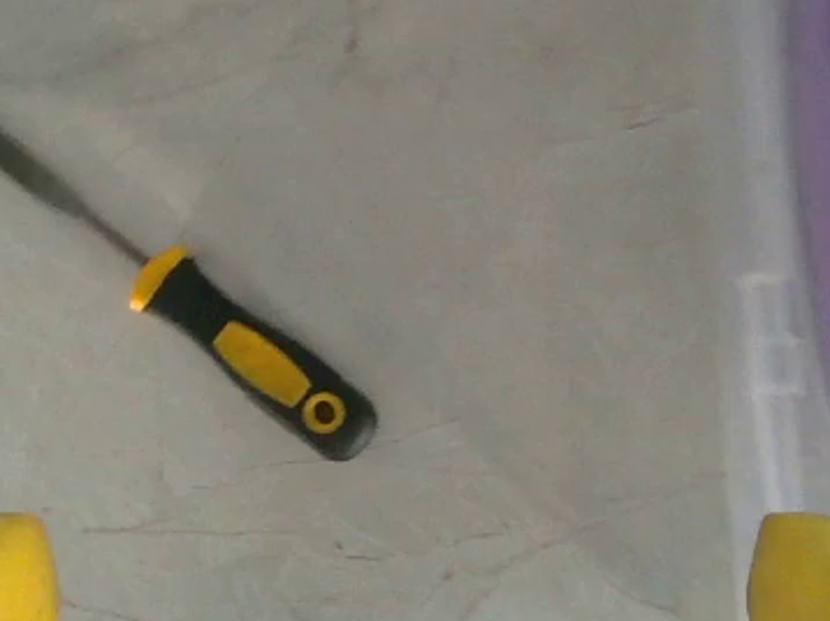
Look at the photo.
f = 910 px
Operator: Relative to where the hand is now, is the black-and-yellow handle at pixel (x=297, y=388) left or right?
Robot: left
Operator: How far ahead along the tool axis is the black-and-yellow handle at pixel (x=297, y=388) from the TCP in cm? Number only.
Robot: 8.8
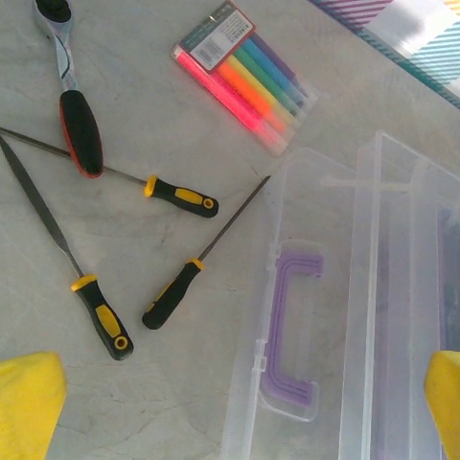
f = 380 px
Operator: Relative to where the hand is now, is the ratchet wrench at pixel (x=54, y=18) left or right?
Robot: left
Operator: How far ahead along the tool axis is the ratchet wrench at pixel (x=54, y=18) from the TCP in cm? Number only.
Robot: 24.4
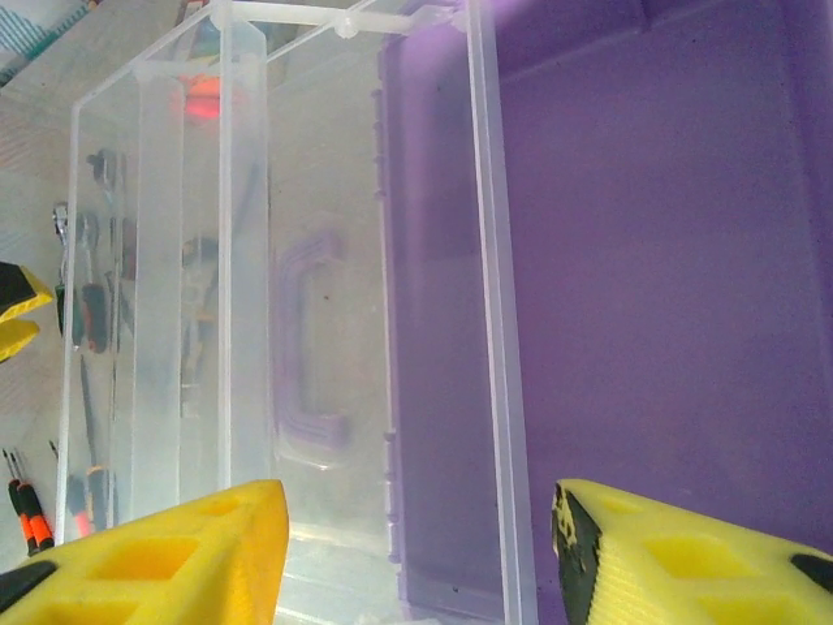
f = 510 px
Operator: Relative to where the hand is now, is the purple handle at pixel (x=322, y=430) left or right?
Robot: left
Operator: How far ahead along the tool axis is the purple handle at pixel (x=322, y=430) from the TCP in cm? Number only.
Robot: 18.3
